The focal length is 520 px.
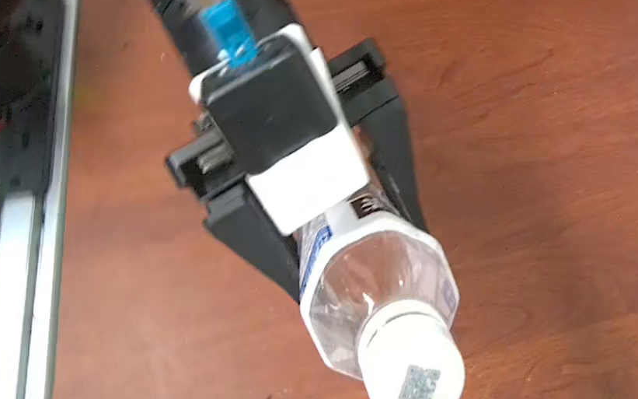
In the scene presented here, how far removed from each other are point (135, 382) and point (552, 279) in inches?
12.61

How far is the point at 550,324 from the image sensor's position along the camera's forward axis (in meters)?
0.401

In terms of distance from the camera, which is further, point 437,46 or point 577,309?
point 437,46

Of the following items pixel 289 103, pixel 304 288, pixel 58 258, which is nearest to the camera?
pixel 289 103

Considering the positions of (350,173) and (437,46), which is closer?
(350,173)

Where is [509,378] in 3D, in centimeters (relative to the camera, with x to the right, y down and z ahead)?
(14.6, 12.6, 39.0)

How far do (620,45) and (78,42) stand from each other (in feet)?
1.754

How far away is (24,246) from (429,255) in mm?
372

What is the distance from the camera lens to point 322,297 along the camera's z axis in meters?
0.183

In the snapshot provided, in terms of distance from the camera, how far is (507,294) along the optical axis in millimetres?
412

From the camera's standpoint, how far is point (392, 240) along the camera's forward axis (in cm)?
18.2

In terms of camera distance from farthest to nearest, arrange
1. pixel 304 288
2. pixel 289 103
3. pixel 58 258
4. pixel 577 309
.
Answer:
pixel 58 258
pixel 577 309
pixel 304 288
pixel 289 103

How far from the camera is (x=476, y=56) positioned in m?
0.500

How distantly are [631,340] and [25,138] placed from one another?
511 millimetres

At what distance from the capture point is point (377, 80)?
0.705 feet

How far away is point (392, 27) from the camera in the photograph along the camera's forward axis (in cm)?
51.6

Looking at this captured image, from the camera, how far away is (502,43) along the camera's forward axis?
1.653ft

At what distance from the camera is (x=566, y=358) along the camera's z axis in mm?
391

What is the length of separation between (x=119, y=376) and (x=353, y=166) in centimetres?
32.2

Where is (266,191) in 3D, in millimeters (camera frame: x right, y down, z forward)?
(-13, -3, 150)

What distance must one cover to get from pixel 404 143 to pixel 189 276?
265mm

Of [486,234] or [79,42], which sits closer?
[486,234]

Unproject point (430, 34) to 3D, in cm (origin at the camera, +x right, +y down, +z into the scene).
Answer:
(11.5, -15.8, 51.1)
